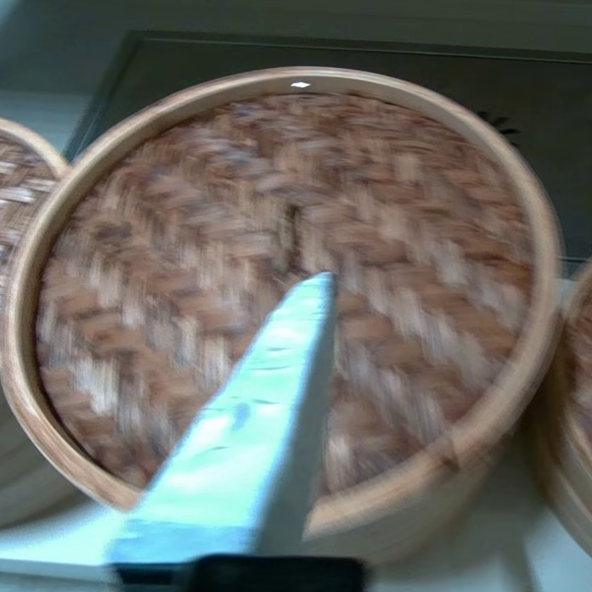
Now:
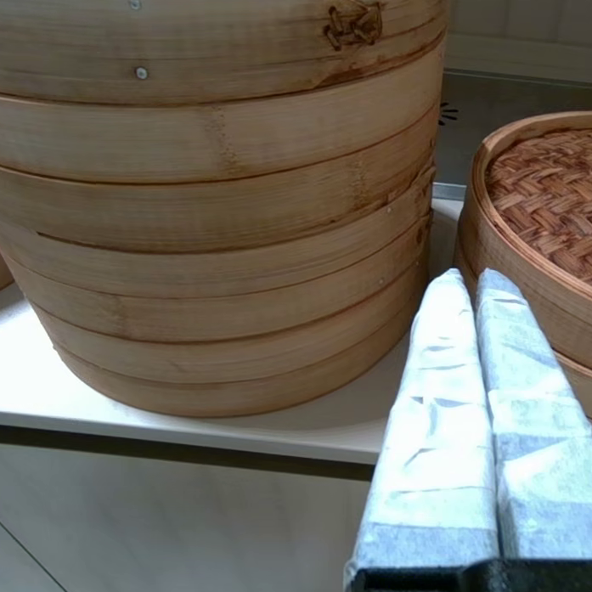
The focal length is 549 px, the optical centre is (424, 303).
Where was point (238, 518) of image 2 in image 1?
out of view
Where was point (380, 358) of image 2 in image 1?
[477, 508]
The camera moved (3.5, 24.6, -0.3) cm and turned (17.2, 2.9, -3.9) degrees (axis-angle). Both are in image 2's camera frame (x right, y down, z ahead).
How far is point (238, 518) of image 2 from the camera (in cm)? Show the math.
In image 1: out of view, so can't triangulate
Depth ≈ 37.6 cm
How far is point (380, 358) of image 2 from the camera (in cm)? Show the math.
In image 1: (477, 508)
Lens distortion: small
With the camera's turn undone = (477, 508) rotated by (-17.2, -2.9, 3.9) degrees = (433, 729)
Disparity in y = 729 − 358 = 371 px
Pixels from centre = 729 − 303 = 426 px
Depth = (focal length × move down − pixels from centre × move ahead) / disparity = (549 × 24.6 − 426 × (-0.3)) / 371 = (13505.4 − (-127.8)) / 371 = 13633.2 / 371 = 36.7 cm
